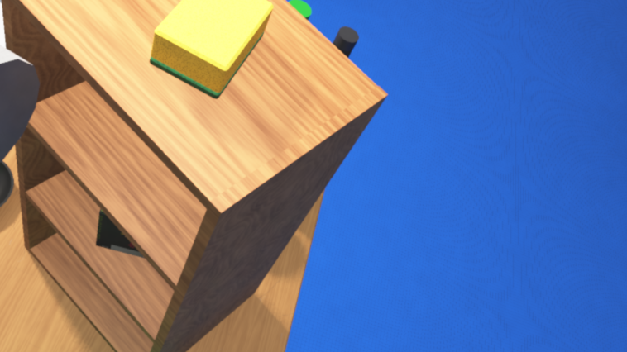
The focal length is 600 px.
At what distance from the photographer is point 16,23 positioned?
45.5cm

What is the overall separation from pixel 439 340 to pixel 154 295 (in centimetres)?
120.1

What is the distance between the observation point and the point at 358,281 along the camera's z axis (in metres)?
1.677

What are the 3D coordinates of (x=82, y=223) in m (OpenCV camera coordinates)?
(-0.248, 0.051, 0.644)

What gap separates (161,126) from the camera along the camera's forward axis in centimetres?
40.6

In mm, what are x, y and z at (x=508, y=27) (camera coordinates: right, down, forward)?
(841, -641, 2632)

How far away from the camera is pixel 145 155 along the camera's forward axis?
1.815 feet

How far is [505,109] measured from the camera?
231.7 cm

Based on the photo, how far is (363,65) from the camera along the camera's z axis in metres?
2.177

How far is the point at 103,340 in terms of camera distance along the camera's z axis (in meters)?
0.730

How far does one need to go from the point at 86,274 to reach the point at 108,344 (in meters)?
0.093

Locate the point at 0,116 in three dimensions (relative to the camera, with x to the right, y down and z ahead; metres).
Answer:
(-0.161, -0.031, 0.309)

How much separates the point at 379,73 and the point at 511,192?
2.044ft

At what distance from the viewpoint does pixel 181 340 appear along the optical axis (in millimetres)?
661

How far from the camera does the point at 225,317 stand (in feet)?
2.608
